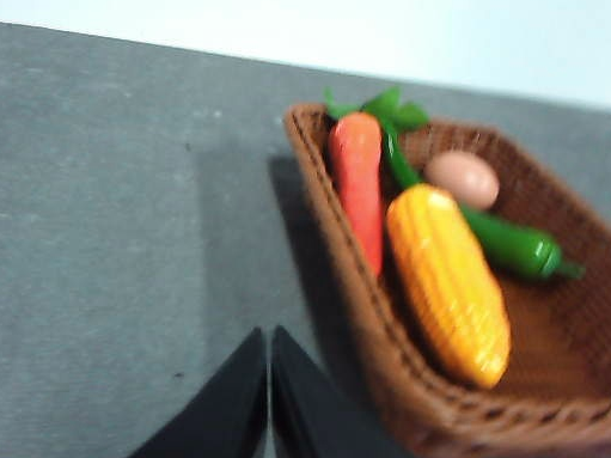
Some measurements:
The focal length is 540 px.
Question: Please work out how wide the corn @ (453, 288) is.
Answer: Looks like 4.5 cm.

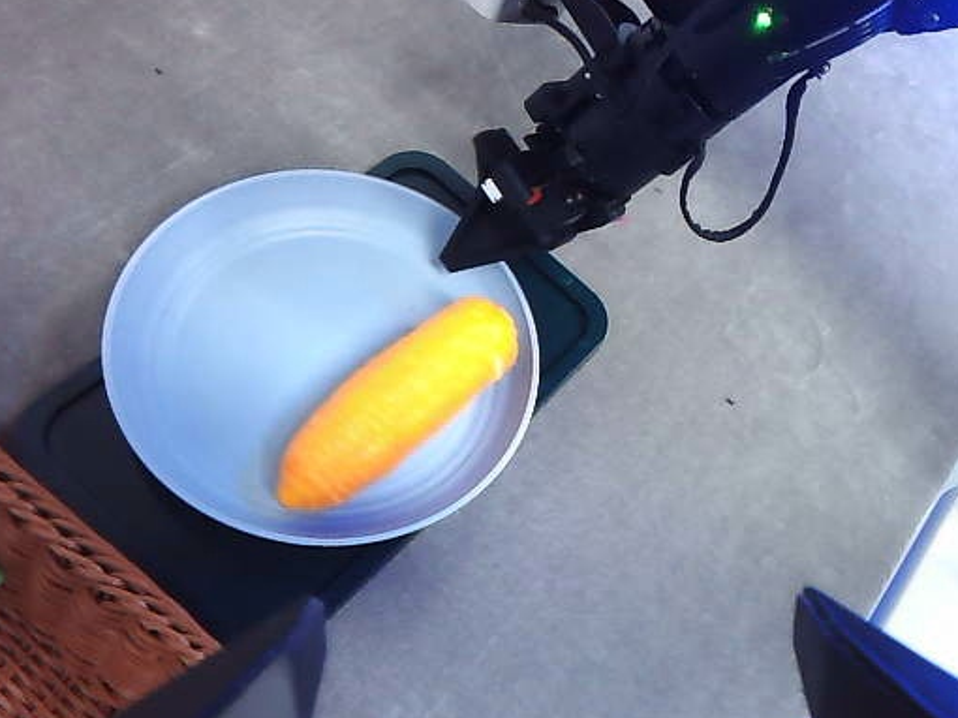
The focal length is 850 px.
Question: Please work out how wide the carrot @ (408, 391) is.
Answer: Looks like 4.8 cm.

